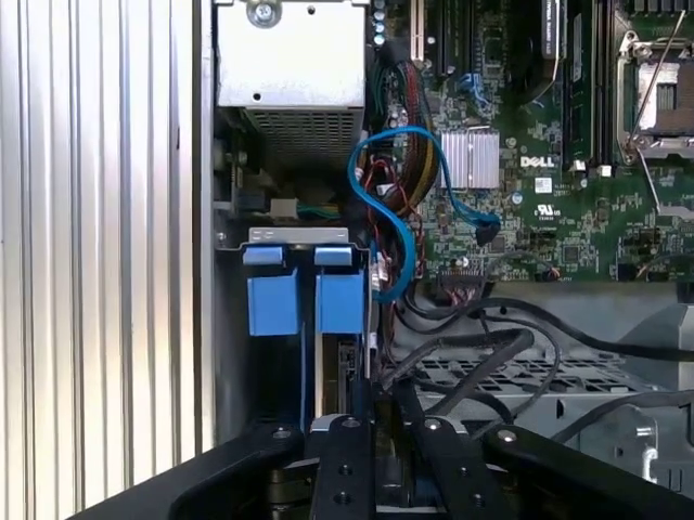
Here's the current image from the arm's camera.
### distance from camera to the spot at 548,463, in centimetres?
8.9

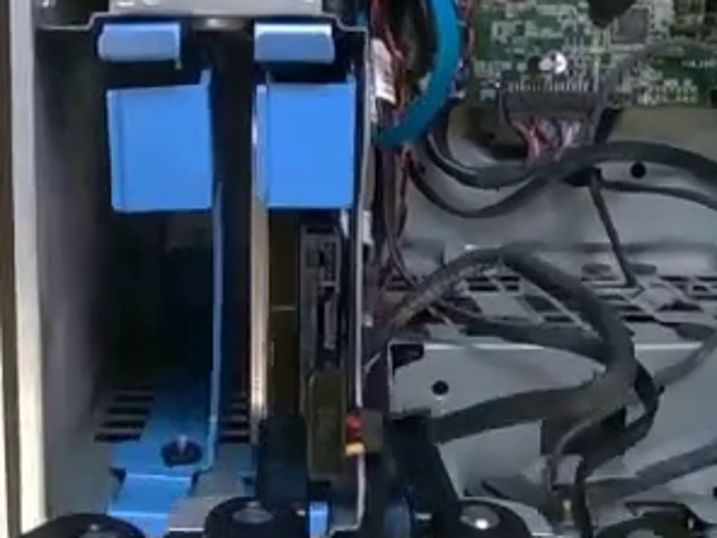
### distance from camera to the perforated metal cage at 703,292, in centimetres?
33.3

